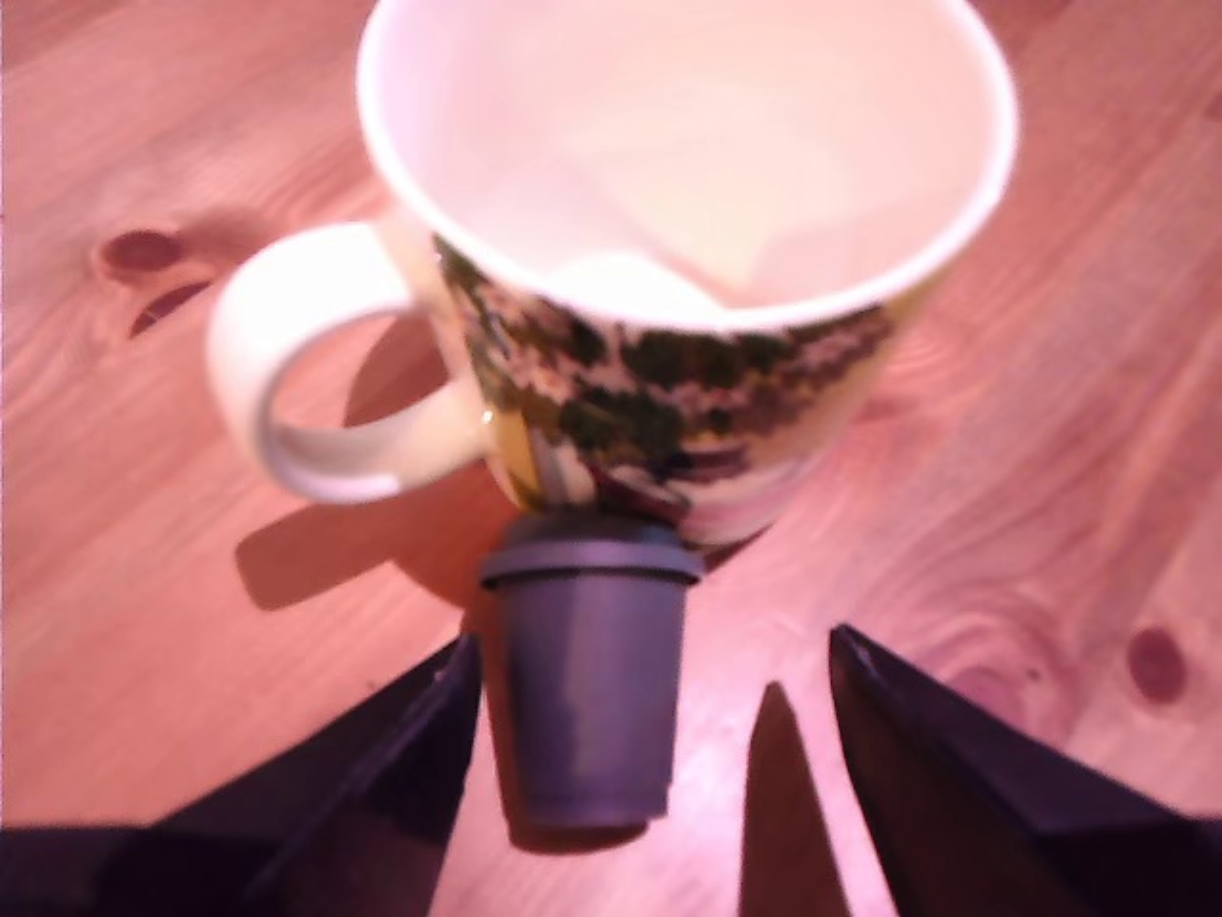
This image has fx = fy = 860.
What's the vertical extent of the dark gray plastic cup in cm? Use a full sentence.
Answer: As it sits, the dark gray plastic cup is 3.5 centimetres tall.
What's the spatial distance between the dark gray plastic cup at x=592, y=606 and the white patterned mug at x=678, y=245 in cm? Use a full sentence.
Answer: The straight-line distance between the dark gray plastic cup at x=592, y=606 and the white patterned mug at x=678, y=245 is 9.0 centimetres.
